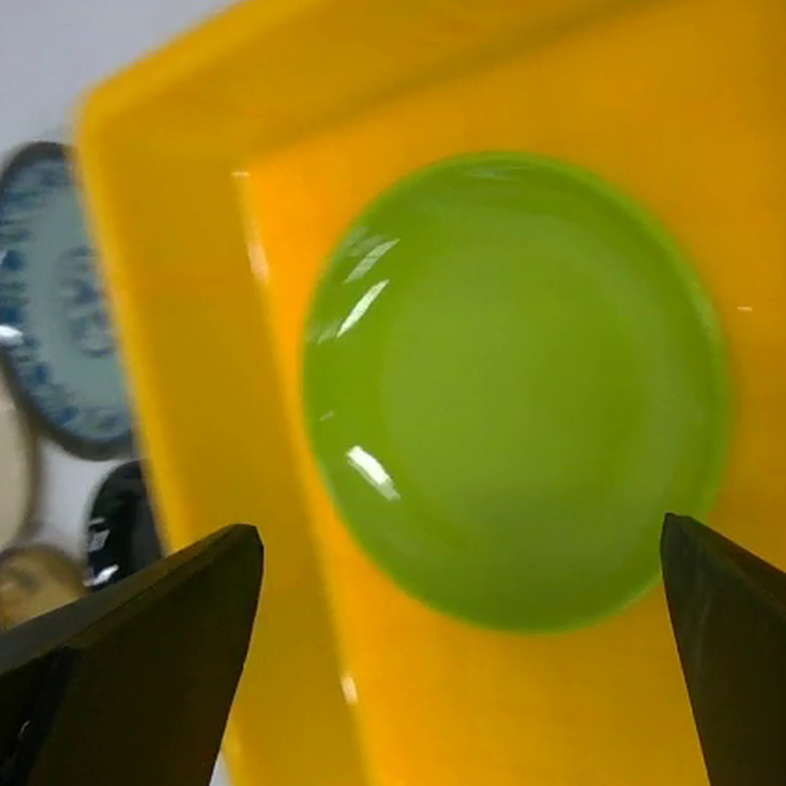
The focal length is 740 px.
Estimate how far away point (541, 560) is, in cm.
24.3
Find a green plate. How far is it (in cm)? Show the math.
Position in the image: (517, 371)
Endpoints: (516, 154), (516, 629)
Apparent size = 629 - 154 = 475 px
Actual size ~ 15.1 cm
Depth = focal length * actual size / apparent size = 740 * 15.1 / 475 = 23.5 cm
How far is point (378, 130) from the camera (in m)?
0.251
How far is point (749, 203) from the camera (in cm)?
19.5
